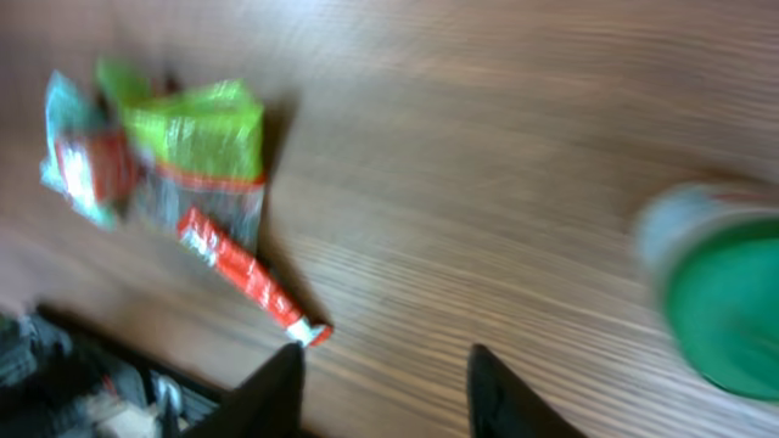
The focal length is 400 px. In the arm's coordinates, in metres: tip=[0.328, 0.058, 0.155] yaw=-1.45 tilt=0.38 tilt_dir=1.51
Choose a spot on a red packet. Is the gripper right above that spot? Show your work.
Red packet: pixel (201, 235)
Spot straight below the gripper: (488, 185)
Gap right in the picture ≈ -0.209 m
Gap up in the picture ≈ -0.056 m
Picture right, in the arm's axes = (cos(yaw), sin(yaw)) = (cos(-1.45), sin(-1.45)) = (0.121, -0.993)
Picture up, in the arm's axes = (-sin(yaw), cos(yaw)) = (0.993, 0.121)
Move = gap right × picture right + gap up × picture up = -0.209 × (0.121, -0.993) + (-0.056) × (0.993, 0.121) = (-0.081, 0.201) m
Goal = tip + move = (0.328, 0.058) + (-0.081, 0.201) = (0.247, 0.259) m
Distance to move = √((-0.081)² + 0.201²) = 0.217 m
Lined up (within 0.02 m)? 0.217 ≥ 0.02, so no
